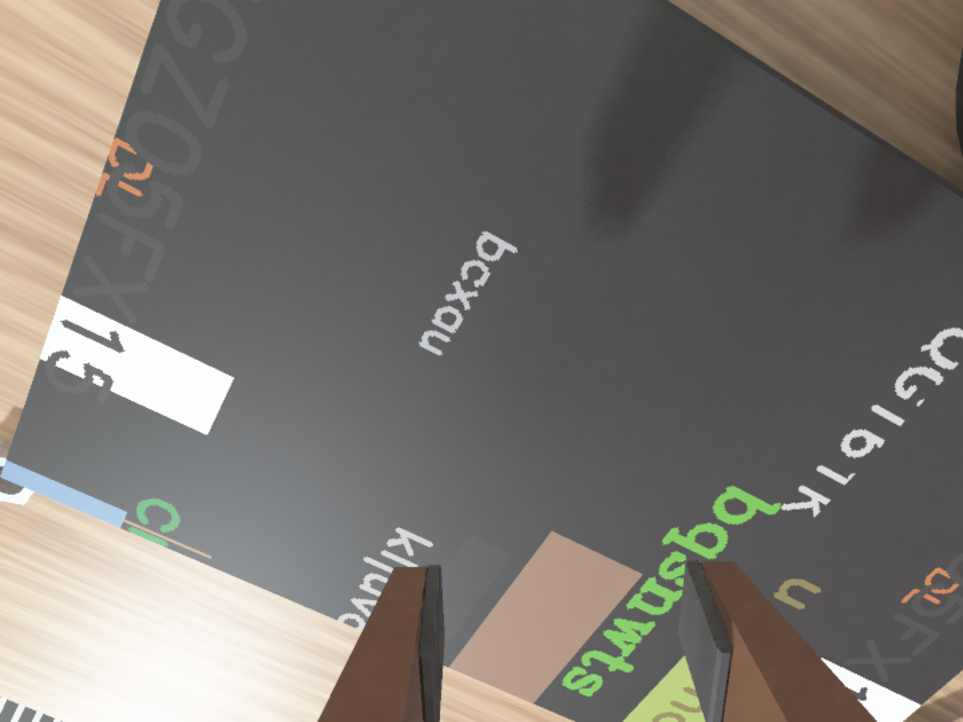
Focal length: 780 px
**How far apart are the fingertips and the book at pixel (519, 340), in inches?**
I'd put it at 1.8 in.

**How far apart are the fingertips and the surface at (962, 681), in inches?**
I'd put it at 6.3 in.

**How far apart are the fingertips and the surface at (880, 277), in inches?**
I'd put it at 3.0 in.

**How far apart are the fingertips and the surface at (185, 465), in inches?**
I'd put it at 3.2 in.

